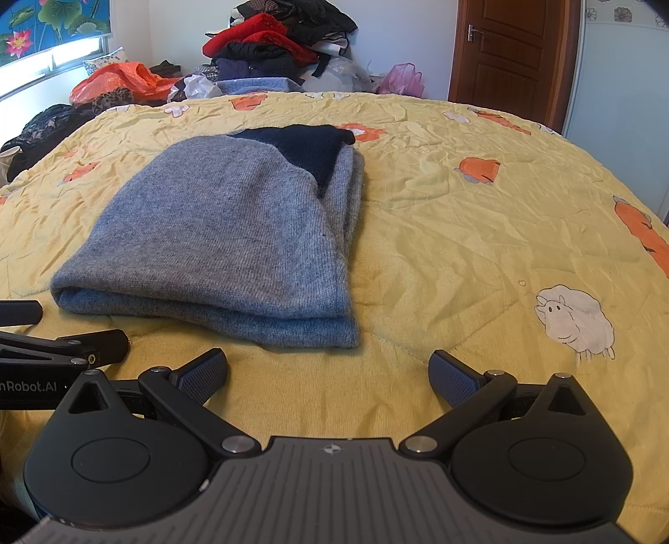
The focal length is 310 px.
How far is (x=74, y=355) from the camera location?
0.10m

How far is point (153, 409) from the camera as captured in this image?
0.08 m

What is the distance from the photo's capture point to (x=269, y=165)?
0.760ft

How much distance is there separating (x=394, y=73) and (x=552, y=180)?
184.1cm

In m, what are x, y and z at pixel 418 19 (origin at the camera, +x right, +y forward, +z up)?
(0.636, 1.593, 1.882)

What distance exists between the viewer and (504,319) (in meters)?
0.16

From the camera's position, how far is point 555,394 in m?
0.07

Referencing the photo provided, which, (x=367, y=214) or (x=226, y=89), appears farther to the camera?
(x=226, y=89)

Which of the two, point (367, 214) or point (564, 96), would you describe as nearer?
point (367, 214)

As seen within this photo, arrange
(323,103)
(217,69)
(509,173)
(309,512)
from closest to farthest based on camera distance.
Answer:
(309,512)
(509,173)
(323,103)
(217,69)

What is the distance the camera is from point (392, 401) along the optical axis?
128 mm

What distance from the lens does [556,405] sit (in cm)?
7.0

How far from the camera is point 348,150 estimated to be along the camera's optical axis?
24.6cm

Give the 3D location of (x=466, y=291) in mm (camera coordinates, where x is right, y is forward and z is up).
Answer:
(84, 179, -7)

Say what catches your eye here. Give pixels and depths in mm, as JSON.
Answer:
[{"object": "brown door", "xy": [514, 55], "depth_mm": 1551}]

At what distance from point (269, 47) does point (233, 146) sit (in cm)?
162.4

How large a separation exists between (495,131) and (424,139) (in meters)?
0.23

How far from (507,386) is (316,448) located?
5.9cm
